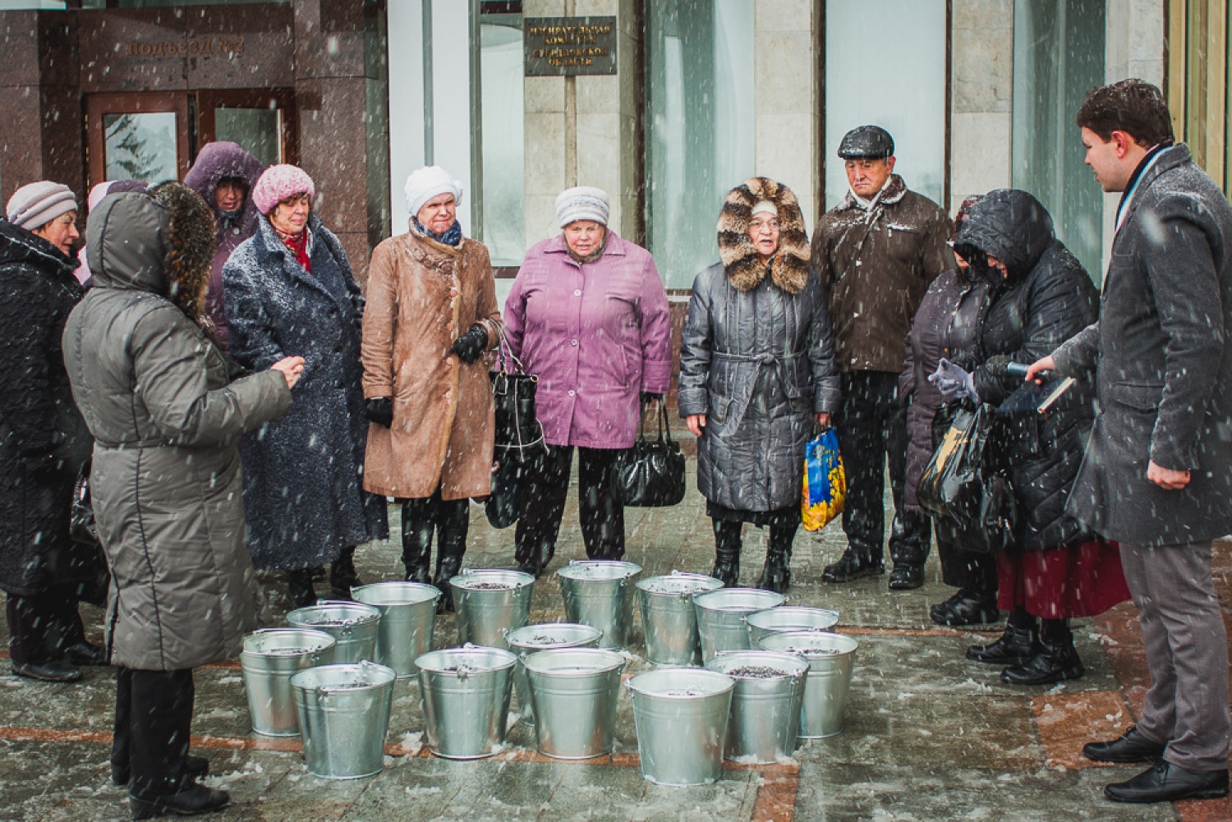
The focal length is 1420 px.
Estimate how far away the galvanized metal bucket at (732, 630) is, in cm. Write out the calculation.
Endpoints: (693, 600), (785, 600)
True span ≈ 35.7 cm
Span in the image = 785 − 693 = 92 px
Depth = focal length × true span ÷ span in the image = 1420 × 35.7 ÷ 92 = 551.0 cm
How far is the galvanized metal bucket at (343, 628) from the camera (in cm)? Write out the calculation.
Endpoints: (286, 618), (380, 618)
True span ≈ 35.3 cm
Span in the image = 380 − 286 = 94 px
Depth = focal length × true span ÷ span in the image = 1420 × 35.3 ÷ 94 = 533.3 cm
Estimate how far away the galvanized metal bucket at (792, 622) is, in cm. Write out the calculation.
Endpoints: (747, 631), (837, 612)
True span ≈ 34.2 cm
Span in the image = √((837 − 747)² + (631 − 612)²) = 92 px
Depth = focal length × true span ÷ span in the image = 1420 × 34.2 ÷ 92 = 527.9 cm
